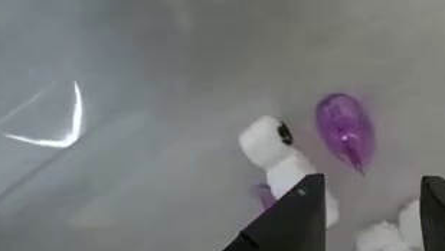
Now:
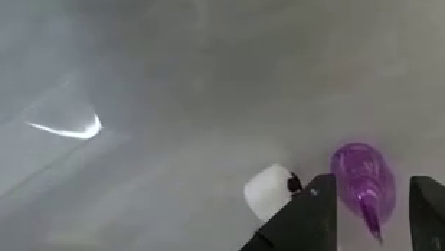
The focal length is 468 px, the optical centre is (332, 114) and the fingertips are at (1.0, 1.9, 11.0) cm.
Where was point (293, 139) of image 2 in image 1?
[280, 92]
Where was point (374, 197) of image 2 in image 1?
[356, 139]
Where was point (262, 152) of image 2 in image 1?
[253, 107]
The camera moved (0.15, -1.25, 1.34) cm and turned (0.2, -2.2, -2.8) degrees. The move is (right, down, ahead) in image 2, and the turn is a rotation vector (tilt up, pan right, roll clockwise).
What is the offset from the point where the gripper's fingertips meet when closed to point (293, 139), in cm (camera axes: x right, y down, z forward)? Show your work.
In image 1: (280, 92)
Lens distortion: small
With the camera's turn undone = (280, 92) rotated by (-0.2, 2.2, 2.8) degrees = (299, 92)
Parallax in y = 92 - 139 = -47 px
Pixels from centre = 92 - 114 = -22 px
Depth = (focal length * move down - pixels from centre * move ahead) / parallax = (468 * (-1.25) - (-22) * 1.34) / (-47) = (-585 - (-29.48)) / (-47) = -555.52 / (-47) = 11.8 cm
Right of the camera = (x - centre x) * depth / focal length = (293 - 332) * 11.8 / 468 = -1.0 cm
Down from the camera = (y - centre y) * depth / focal length = (139 - 114) * 11.8 / 468 = 0.6 cm
Offset = (right, down, depth) - fingertips = (-1.0, 0.6, 11.8) - (1.0, 1.9, 11.0) = (-2.0, -1.3, 0.8) cm
Between the fingers? maybe
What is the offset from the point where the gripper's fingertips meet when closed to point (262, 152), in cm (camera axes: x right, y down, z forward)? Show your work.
In image 1: (253, 107)
Lens distortion: small
With the camera's turn undone = (253, 107) rotated by (-0.2, 2.2, 2.8) degrees = (272, 105)
Parallax in y = 105 - 152 = -47 px
Pixels from centre = 105 - 114 = -9 px
Depth = (focal length * move down - pixels from centre * move ahead) / parallax = (468 * (-1.25) - (-9) * 1.34) / (-47) = (-585 - (-12.06)) / (-47) = -572.94 / (-47) = 12.2 cm
Right of the camera = (x - centre x) * depth / focal length = (262 - 332) * 12.2 / 468 = -1.8 cm
Down from the camera = (y - centre y) * depth / focal length = (152 - 114) * 12.2 / 468 = 1.0 cm
Offset = (right, down, depth) - fingertips = (-1.8, 1.0, 12.2) - (1.0, 1.9, 11.0) = (-2.8, -0.9, 1.2) cm
Between the fingers? maybe
